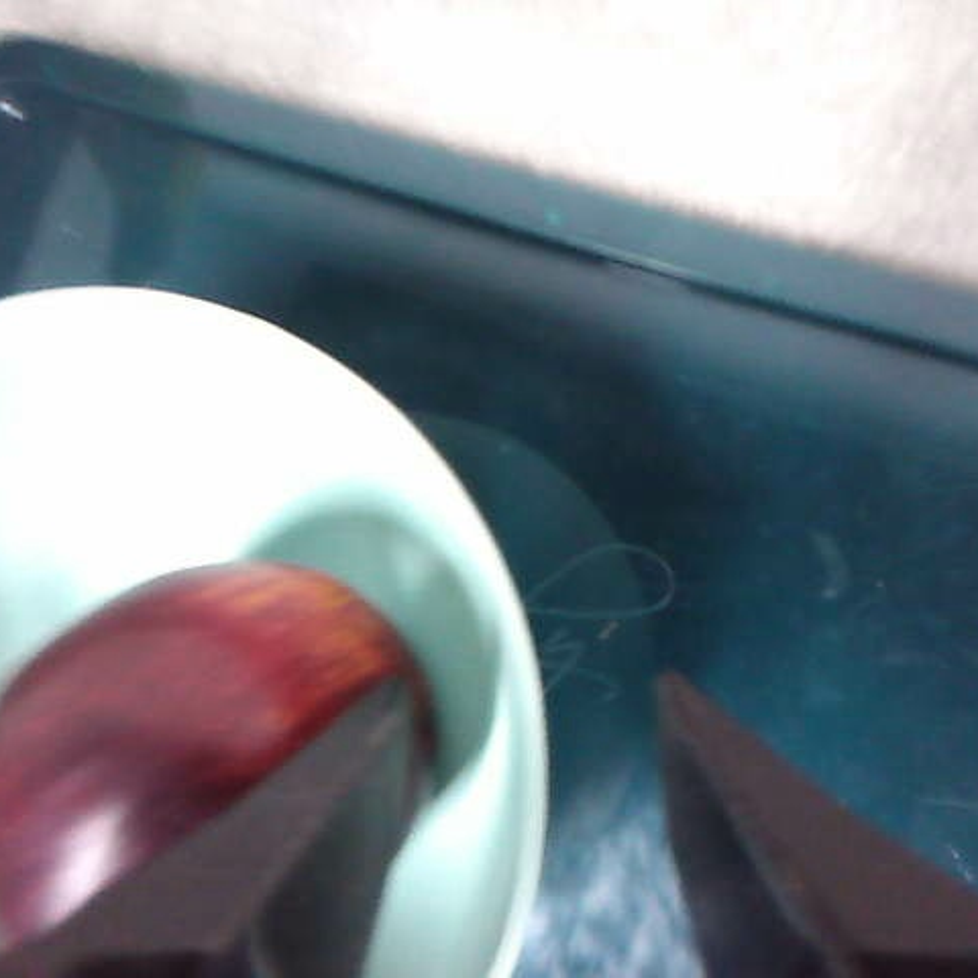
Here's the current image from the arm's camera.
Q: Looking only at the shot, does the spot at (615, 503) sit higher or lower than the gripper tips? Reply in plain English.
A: The spot at (615, 503) is higher in the shot.
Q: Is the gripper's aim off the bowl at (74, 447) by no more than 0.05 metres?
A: no
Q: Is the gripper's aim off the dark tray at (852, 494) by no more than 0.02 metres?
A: no
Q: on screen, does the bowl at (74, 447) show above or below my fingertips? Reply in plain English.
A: The bowl at (74, 447) appears above the fingertips in the photo.
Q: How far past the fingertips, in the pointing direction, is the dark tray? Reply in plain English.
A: To be level with the dark tray, the gripper must still advance 0.035 metres.
